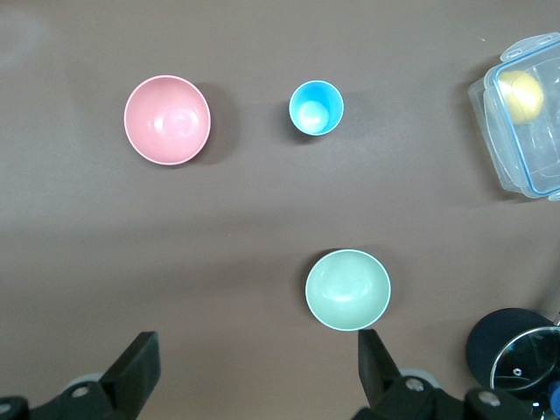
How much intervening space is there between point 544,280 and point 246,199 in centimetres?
52.7

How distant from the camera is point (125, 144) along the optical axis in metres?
0.572

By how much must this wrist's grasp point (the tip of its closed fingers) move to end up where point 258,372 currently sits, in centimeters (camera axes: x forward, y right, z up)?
(44.9, -3.2, -23.3)

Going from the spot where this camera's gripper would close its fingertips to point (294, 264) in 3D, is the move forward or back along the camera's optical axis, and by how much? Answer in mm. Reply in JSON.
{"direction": "forward", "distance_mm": 423}

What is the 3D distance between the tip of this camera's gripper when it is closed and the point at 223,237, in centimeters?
43.1

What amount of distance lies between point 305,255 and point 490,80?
383 mm

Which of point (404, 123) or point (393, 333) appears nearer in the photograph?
point (404, 123)

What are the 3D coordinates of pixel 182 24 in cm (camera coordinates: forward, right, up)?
(54.5, -16.2, 30.4)

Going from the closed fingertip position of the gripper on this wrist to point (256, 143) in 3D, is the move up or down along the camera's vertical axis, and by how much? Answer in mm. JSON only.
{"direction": "up", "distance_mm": 172}

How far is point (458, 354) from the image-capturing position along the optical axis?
0.594 m

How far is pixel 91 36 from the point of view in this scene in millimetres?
552

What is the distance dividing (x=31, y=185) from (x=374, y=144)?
23.37 inches

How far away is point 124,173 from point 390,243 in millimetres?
470

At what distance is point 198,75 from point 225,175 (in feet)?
0.553

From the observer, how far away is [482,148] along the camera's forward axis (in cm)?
54.9

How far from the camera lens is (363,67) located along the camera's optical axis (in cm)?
54.2

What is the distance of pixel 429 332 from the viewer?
59.2 cm

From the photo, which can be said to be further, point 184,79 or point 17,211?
point 17,211

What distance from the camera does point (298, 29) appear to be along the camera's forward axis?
1.768 feet

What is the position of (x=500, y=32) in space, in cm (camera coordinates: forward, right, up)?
(52.7, 34.4, 28.1)

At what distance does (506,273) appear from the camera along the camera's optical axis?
573 mm

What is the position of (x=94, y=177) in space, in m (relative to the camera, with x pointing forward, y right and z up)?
(0.581, -0.323, 0.059)

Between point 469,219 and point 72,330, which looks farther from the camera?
point 72,330

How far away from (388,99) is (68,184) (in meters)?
0.562

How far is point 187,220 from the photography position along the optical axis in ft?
1.915
